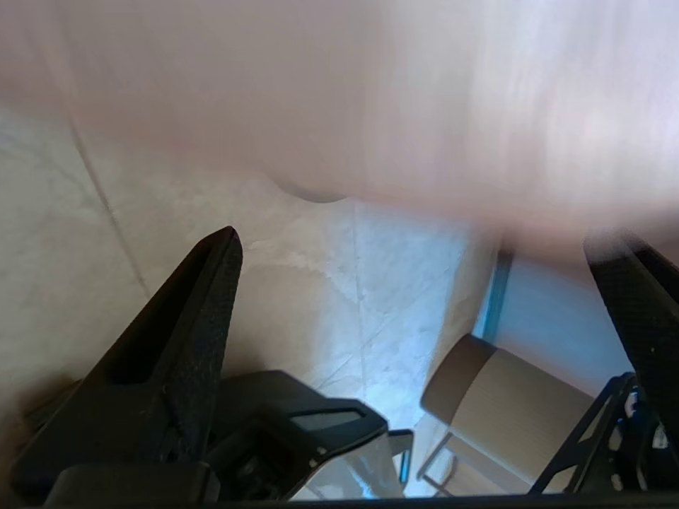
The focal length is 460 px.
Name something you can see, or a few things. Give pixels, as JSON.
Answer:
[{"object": "bag", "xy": [418, 105]}]

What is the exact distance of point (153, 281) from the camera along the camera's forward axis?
0.477 m

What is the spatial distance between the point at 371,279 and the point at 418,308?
0.711 feet

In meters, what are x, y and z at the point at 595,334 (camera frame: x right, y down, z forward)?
(0.625, 0.196, 1.071)

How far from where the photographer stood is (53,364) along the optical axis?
1.412 ft

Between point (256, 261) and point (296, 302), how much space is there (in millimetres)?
113

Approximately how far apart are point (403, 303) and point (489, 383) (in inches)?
15.28

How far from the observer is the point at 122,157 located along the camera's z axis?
0.413 m

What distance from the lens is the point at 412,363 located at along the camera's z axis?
104.4 cm

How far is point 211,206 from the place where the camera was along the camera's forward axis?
0.501m

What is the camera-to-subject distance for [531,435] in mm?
1030

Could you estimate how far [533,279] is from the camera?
1.158 m

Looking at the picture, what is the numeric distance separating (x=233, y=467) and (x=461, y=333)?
962 millimetres

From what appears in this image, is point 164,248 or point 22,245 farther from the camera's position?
point 164,248

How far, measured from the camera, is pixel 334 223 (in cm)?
65.7

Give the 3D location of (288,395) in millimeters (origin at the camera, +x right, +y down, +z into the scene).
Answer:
(-57, 160, 526)

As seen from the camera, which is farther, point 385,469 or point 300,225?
point 300,225

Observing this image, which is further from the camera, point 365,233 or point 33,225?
point 365,233
